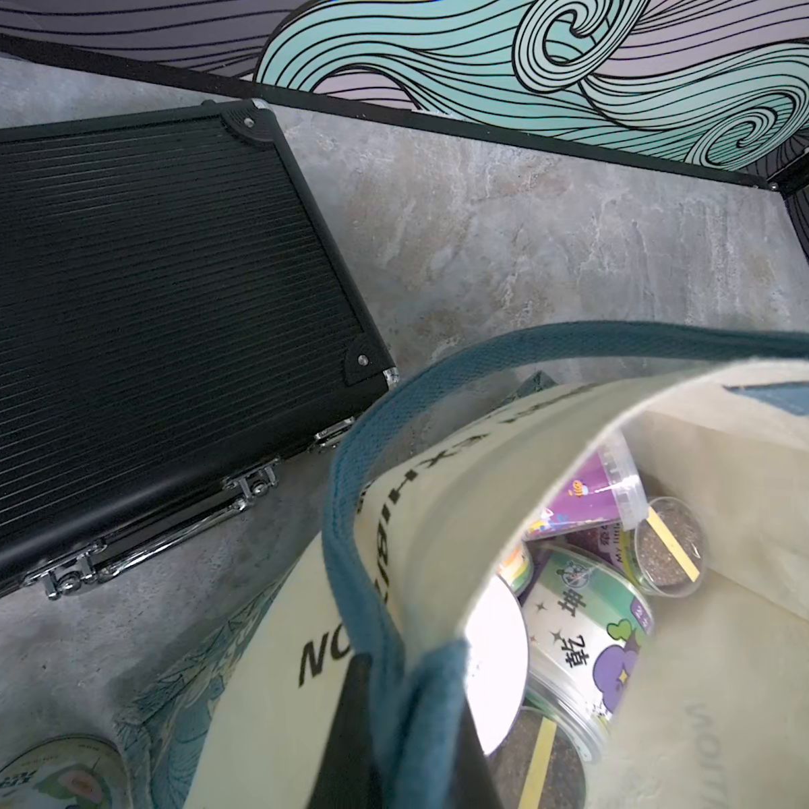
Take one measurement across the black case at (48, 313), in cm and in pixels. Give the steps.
Actual span ≈ 22.3 cm
Edges: (27, 127), (81, 586)
Span in the image = √((81 − 27)² + (586 − 127)²) = 462 px
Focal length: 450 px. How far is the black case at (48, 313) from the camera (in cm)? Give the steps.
Distance from the camera = focal length × actual span / span in the image = 450 × 22.3 / 462 = 21.7 cm
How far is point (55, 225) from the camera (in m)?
0.231
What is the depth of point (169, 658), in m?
0.251
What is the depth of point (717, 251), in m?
0.552
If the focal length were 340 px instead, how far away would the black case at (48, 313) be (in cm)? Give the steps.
Distance from the camera = focal length × actual span / span in the image = 340 × 22.3 / 462 = 16.4 cm
